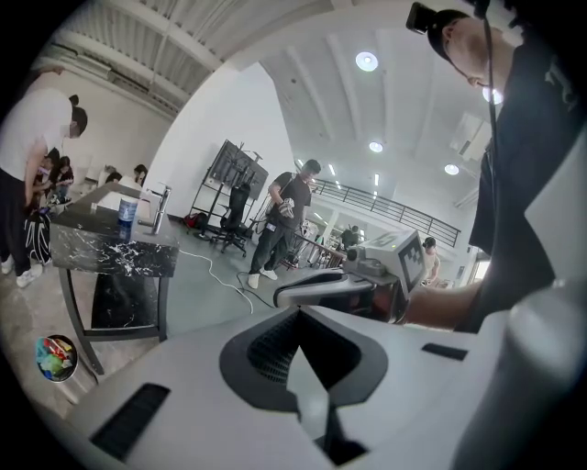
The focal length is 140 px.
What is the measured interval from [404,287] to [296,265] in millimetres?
2908

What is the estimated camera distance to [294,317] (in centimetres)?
9.7

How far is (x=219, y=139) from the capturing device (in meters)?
2.02

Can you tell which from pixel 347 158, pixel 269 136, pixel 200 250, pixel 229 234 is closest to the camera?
pixel 200 250

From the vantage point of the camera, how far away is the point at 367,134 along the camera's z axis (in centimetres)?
488.0

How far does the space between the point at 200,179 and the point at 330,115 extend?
590.6cm

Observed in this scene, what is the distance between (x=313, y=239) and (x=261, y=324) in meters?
3.10

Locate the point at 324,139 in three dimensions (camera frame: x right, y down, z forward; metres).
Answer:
(1.385, -4.637, 5.874)

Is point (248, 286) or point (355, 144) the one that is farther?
point (355, 144)

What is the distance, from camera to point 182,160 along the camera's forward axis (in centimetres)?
170.1

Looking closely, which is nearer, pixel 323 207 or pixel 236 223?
pixel 236 223

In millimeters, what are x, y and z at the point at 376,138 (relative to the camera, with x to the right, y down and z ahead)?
(3529, -4258, 4810)

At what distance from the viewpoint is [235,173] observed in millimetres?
2287

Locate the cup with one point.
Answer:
(127, 218)

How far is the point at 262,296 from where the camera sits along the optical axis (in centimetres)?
144.7

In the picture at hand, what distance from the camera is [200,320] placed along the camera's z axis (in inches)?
29.94

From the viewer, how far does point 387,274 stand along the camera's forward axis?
0.14m

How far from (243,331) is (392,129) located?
7103 millimetres
